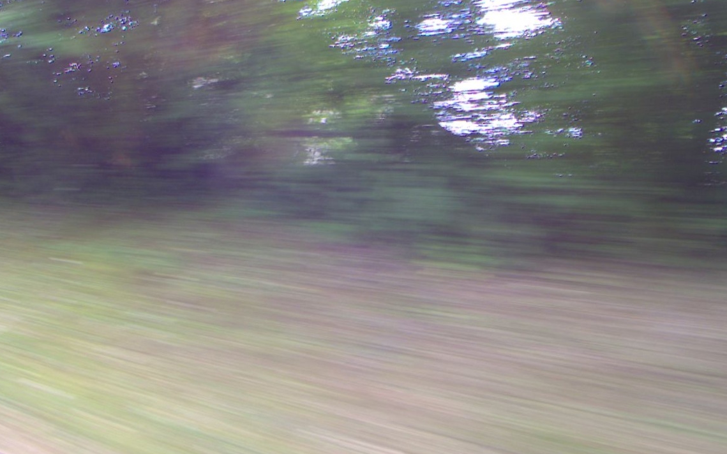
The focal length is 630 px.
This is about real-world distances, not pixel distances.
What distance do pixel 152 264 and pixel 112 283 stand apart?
1.51 ft

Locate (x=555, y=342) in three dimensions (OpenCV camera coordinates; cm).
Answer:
(134, 79, 453)

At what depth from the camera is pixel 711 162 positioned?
6.04 metres

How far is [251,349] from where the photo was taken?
4.78m

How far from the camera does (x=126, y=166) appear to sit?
905 centimetres

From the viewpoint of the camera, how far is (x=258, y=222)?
7.63 m

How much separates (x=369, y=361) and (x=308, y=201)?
303cm

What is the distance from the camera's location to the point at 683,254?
551 cm

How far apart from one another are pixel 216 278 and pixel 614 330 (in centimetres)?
354

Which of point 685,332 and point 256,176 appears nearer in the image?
point 685,332

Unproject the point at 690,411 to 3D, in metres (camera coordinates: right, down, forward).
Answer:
(1.89, 1.04, 3.80)

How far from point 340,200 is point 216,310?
8.54 ft

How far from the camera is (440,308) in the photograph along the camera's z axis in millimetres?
5166

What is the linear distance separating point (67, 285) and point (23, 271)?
0.88 metres

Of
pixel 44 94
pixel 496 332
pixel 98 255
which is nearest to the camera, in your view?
pixel 496 332

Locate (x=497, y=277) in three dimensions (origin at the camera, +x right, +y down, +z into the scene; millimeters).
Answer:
(1127, 420, 5476)

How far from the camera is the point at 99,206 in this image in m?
8.90

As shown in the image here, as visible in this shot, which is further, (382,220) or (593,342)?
(382,220)

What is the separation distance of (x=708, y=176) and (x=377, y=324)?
3.23 m

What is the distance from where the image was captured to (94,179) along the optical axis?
922 centimetres

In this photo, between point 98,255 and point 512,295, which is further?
point 98,255

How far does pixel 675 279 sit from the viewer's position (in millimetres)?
5148

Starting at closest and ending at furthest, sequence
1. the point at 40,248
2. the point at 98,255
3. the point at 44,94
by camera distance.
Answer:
the point at 98,255, the point at 40,248, the point at 44,94
